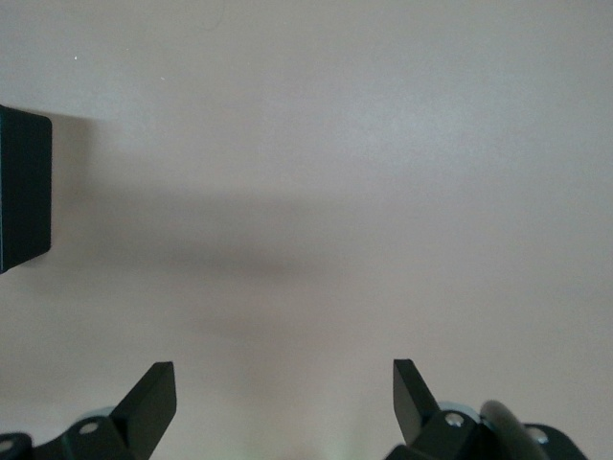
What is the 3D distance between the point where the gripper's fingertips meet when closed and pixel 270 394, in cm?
53.1

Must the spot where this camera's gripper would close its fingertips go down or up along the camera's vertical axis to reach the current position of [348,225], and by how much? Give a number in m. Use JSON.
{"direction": "up", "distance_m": 0.069}

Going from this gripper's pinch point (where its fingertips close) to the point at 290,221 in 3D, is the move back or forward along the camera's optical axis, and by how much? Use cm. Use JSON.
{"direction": "forward", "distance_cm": 42.0}

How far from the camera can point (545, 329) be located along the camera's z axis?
0.58 m

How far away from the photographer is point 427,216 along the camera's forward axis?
0.56 metres

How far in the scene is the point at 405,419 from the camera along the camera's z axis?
136 millimetres

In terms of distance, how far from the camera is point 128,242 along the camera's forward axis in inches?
24.10

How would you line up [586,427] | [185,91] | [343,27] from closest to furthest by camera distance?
[343,27]
[185,91]
[586,427]

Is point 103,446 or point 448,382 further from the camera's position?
point 448,382

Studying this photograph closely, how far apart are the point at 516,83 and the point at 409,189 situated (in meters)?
0.21

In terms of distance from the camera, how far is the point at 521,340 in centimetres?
58.8

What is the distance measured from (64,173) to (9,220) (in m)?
0.12

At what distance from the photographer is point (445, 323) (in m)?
0.59

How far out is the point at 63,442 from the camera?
0.326ft

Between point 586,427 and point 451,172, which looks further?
point 586,427

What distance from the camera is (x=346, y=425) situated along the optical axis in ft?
2.10

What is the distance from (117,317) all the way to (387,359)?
467 mm

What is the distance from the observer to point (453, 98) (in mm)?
532

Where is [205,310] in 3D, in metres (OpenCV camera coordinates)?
(-0.174, 0.132, 0.622)

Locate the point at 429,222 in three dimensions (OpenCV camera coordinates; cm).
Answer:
(18.4, -1.3, 56.6)

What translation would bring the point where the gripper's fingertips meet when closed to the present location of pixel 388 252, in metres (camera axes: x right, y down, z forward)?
(0.135, -0.027, 0.416)

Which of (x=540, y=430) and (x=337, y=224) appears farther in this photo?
(x=337, y=224)

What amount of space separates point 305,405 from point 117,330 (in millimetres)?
353

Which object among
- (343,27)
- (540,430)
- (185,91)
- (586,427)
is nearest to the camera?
(540,430)

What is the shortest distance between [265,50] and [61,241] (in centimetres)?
46.1

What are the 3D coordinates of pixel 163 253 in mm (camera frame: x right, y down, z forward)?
(-240, 36, 610)

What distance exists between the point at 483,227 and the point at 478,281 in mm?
85
